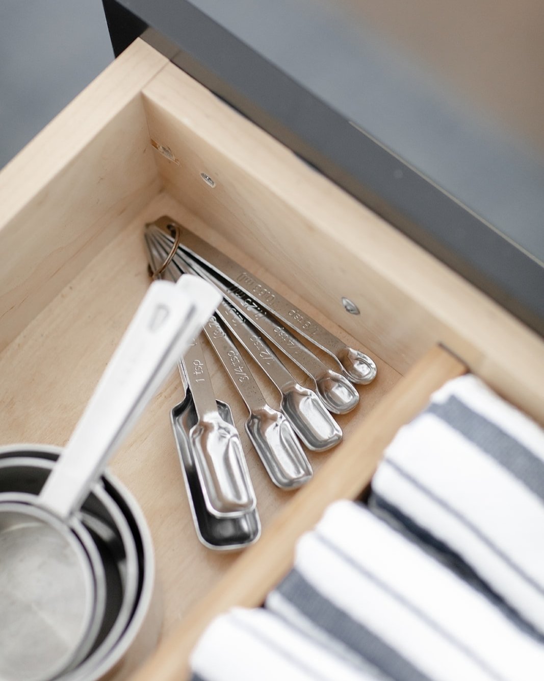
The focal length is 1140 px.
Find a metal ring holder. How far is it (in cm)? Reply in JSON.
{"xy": [170, 254], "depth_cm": 47.9}
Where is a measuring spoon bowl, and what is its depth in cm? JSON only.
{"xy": [196, 497], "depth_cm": 44.5}
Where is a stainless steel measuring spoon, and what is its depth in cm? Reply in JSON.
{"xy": [273, 303], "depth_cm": 47.8}
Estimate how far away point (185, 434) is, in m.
0.457
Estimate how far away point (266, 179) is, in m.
0.433
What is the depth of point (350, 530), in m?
0.388
